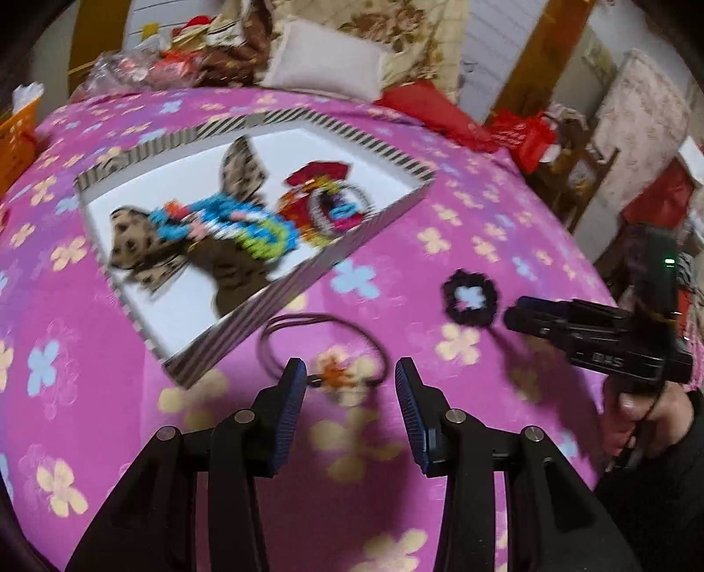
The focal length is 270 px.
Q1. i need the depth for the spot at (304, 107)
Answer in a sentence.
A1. The camera sees the spot at (304, 107) at a depth of 431 millimetres.

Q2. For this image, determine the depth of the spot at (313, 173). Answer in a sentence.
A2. In camera coordinates, the spot at (313, 173) has a depth of 243 millimetres.

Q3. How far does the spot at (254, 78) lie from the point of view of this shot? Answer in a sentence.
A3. The spot at (254, 78) appears at a camera distance of 613 millimetres.

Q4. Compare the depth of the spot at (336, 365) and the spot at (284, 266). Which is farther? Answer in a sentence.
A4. In terms of distance to the camera, between the spot at (336, 365) and the spot at (284, 266) the larger belongs to the spot at (284, 266).

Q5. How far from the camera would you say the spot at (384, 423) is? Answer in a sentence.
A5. Looking through the camera, the spot at (384, 423) is about 141 millimetres away.

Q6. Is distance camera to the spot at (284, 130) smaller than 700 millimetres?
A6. Yes

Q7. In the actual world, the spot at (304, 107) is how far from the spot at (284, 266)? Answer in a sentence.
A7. The direct distance between the spot at (304, 107) and the spot at (284, 266) works out to 430 millimetres.

